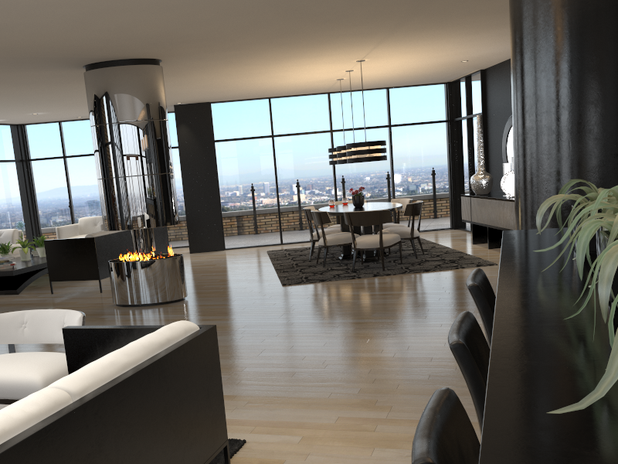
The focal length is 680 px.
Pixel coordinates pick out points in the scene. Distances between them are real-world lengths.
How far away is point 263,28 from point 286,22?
28cm

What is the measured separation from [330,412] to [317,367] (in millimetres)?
921

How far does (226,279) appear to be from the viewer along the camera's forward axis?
9.28 meters

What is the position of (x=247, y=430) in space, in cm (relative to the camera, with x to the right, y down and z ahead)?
(-34, 111, 374)

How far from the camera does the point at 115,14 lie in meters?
5.48

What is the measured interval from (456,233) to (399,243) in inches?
145

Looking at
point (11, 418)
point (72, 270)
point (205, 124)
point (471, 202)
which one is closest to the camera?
point (11, 418)

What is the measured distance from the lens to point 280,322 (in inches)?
252

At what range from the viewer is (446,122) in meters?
13.1

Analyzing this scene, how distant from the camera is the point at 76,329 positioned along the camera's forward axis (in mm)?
3241

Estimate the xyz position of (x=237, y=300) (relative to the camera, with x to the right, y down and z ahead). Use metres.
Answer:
(-0.81, 0.78, 7.68)

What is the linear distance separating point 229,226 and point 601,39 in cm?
965

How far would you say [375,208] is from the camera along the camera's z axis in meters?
9.64

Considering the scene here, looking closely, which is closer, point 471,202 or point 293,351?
point 293,351

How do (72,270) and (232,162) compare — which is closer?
(72,270)

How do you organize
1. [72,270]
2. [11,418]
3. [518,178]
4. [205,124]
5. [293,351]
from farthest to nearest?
1. [205,124]
2. [72,270]
3. [293,351]
4. [518,178]
5. [11,418]

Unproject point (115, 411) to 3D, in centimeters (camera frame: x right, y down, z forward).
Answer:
(-66, 61, 225)

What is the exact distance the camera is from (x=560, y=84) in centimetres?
383

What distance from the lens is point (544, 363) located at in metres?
1.14

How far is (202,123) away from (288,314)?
674 centimetres

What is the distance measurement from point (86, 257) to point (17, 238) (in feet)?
12.1

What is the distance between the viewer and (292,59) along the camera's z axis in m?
8.58

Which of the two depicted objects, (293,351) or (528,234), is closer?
(528,234)
